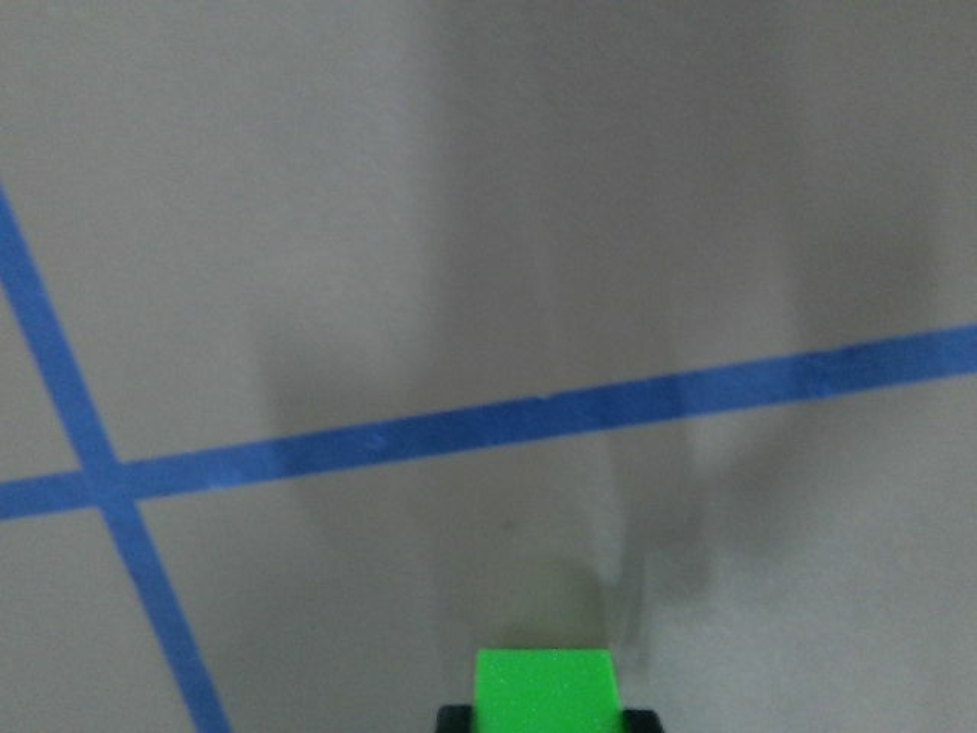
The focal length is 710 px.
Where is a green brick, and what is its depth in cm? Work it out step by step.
Location: (547, 687)
Edge pixels: (475, 691), (617, 691)
Size in the image = 617 - 475 = 142 px
Real size ≈ 3.1 cm
Distance from the camera = focal length × real size / size in the image = 710 × 3.1 / 142 = 15.5 cm
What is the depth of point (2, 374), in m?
0.166
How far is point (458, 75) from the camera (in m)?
0.136
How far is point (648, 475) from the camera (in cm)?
15.7
